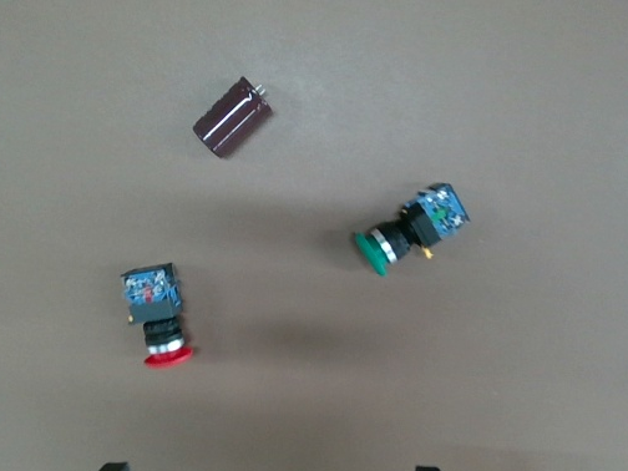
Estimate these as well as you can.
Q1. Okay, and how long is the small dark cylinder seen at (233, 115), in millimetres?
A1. 56 mm.

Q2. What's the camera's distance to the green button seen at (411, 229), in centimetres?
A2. 35.6 cm.

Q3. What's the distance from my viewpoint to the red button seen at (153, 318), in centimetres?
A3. 37.0 cm.

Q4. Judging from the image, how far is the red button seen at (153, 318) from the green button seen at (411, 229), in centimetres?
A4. 20.6 cm.

